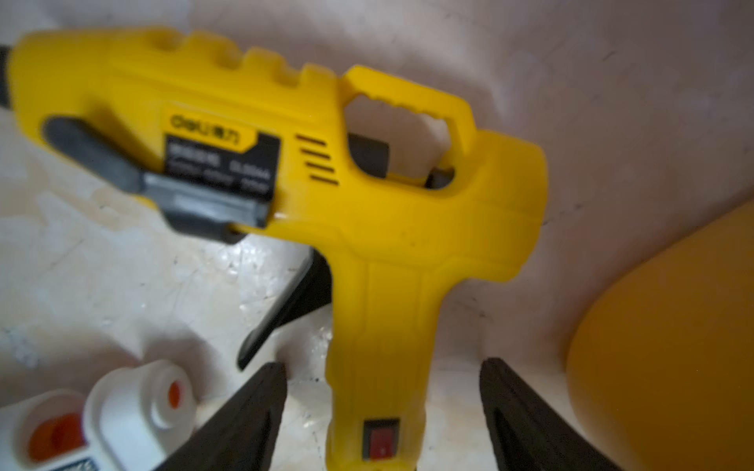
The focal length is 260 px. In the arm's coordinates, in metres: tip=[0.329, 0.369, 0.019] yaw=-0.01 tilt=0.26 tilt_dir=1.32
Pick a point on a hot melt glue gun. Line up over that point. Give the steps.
Hot melt glue gun: pixel (387, 195)
Where the gripper would land: (380, 382)
Gap right in the image ≈ -0.001 m
Gap up in the image ≈ 0.065 m
Image right, in the arm's axes = (cos(yaw), sin(yaw)) = (cos(-0.01), sin(-0.01)) = (1.000, -0.010)
Image up, in the arm's axes = (-sin(yaw), cos(yaw)) = (0.010, 1.000)
Move = gap right · image right + gap up · image up = -0.001 · (1.000, -0.010) + 0.065 · (0.010, 1.000) = (0.000, 0.065) m
Goal = tip + move = (0.329, 0.369) + (0.000, 0.065) = (0.329, 0.434) m
Length of the move = √(0.000² + 0.065²) = 0.065 m
Lined up before moving (within 0.02 m)? 0.065 ≥ 0.02, so no
